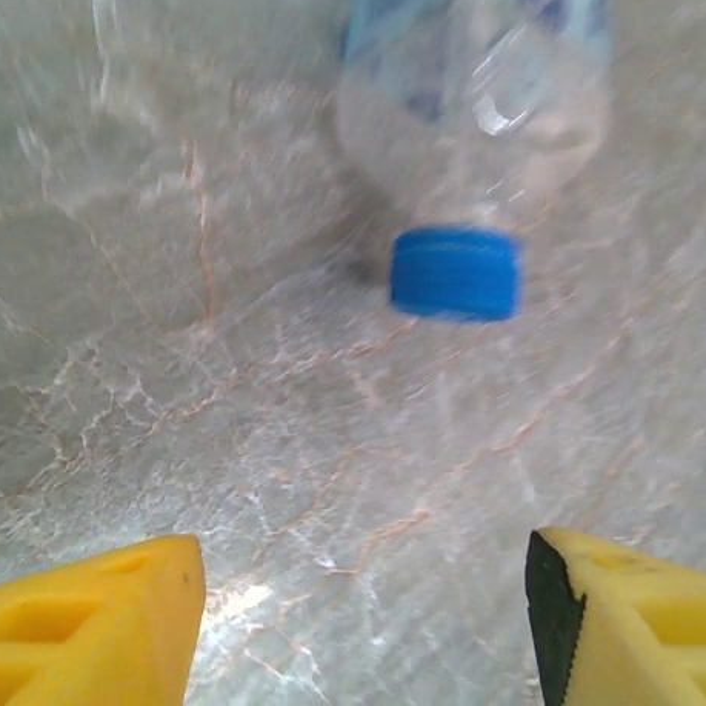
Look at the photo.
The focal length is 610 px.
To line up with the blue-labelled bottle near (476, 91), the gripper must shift right.
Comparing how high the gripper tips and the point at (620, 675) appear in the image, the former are higher.
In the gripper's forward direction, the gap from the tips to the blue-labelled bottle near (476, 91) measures 7.2 cm.
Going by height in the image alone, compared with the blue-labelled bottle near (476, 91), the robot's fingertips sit lower.
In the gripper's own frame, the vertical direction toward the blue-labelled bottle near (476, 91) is up.
